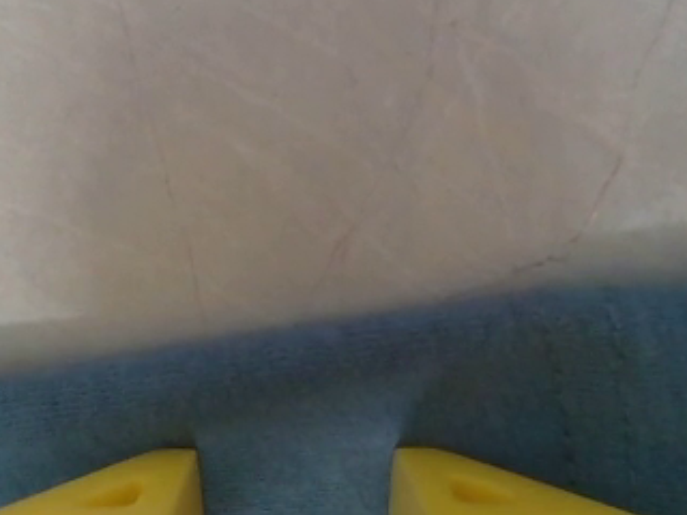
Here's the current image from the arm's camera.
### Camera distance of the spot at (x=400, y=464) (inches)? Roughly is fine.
3

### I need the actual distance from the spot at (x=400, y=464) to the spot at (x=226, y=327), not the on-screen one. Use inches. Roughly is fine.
1

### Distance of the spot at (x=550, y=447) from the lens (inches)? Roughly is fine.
4

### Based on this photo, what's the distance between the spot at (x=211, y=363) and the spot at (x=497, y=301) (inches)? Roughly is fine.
1

